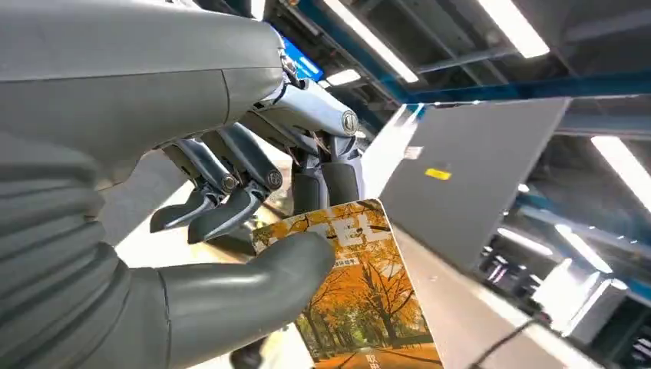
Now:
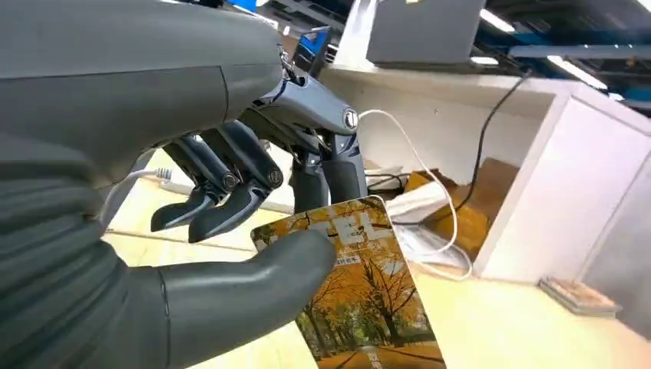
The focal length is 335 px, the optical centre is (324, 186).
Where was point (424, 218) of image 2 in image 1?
out of view
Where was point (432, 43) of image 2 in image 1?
[440, 226]
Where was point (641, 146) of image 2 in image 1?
out of view
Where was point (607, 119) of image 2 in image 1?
out of view
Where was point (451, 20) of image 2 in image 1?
[464, 214]
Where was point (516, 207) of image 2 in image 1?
out of view
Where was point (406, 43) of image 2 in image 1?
[415, 211]
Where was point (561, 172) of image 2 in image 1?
out of view
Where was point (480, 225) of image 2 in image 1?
out of view
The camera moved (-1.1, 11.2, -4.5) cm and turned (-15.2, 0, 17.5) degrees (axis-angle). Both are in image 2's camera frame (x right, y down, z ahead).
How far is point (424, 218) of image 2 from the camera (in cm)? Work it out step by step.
In image 1: out of view, so can't triangulate
Estimated depth ≈ 55.5 cm
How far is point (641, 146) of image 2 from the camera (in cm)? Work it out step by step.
In image 1: out of view, so can't triangulate
Estimated depth ≈ 42.1 cm
